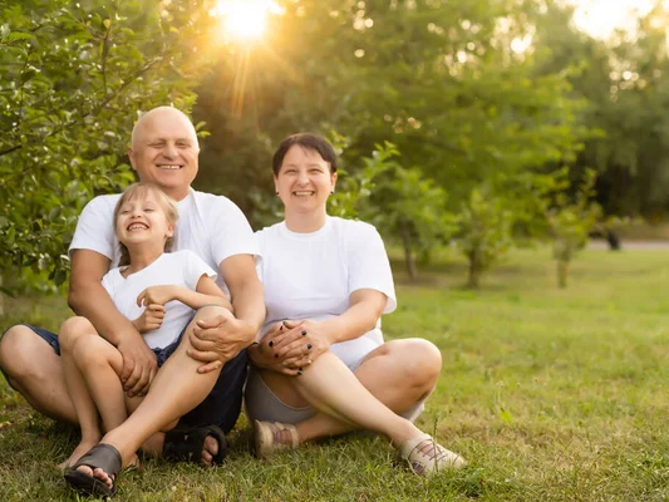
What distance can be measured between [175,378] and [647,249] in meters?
23.3

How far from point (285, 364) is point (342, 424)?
43 centimetres

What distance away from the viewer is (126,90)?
383 centimetres

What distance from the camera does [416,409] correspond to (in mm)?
3381

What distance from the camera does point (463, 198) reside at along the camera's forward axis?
13.4 metres

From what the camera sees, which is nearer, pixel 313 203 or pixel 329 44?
pixel 313 203

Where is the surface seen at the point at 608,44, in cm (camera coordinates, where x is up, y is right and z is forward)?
(674, 893, 2639)

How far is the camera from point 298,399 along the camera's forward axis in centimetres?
329

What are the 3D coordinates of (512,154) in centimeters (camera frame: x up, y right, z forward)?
(151, 281, 1272)

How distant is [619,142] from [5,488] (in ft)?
87.6

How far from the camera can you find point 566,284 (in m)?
13.3

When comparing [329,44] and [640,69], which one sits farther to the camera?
[640,69]

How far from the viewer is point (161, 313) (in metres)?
2.91

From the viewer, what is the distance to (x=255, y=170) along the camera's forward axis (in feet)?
26.1

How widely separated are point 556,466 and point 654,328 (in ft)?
16.1

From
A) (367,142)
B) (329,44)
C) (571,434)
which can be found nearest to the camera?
(571,434)

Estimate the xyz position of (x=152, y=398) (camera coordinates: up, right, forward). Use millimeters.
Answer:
(-512, -632, 2796)

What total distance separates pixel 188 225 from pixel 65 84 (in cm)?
166

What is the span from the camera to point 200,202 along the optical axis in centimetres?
329

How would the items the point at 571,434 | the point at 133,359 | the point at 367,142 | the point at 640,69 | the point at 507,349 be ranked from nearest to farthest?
the point at 133,359 → the point at 571,434 → the point at 507,349 → the point at 367,142 → the point at 640,69

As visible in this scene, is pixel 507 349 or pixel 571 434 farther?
pixel 507 349

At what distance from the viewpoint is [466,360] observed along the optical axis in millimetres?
5577

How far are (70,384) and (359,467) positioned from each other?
110 cm
